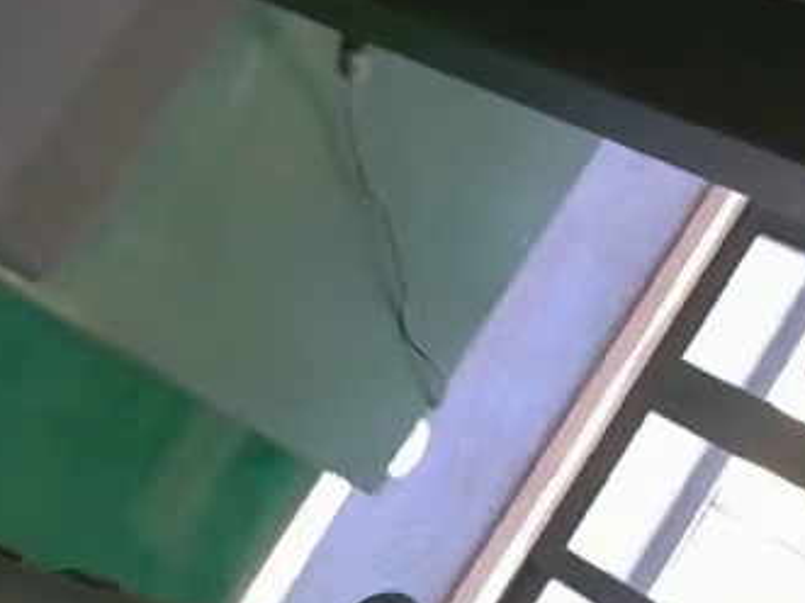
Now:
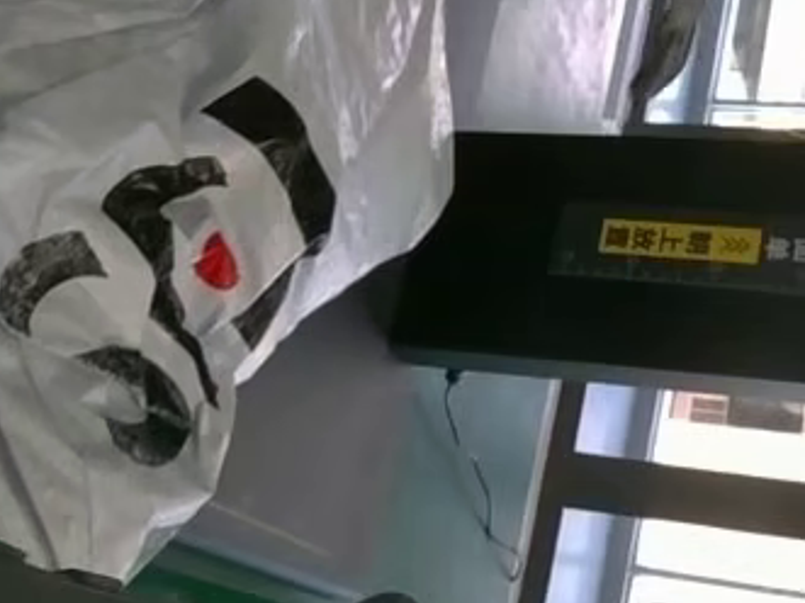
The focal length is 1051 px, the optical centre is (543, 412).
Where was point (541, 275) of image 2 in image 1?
out of view
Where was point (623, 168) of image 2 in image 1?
out of view
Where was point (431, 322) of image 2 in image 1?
out of view
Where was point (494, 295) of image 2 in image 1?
out of view
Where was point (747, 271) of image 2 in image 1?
out of view
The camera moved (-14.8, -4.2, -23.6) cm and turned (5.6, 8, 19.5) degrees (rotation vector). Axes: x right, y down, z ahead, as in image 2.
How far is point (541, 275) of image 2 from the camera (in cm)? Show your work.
Same point in image 1: out of view, so can't triangulate
Estimated depth ≈ 62.4 cm
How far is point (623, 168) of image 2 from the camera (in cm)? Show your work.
Same point in image 1: out of view, so can't triangulate
Estimated depth ≈ 63.4 cm
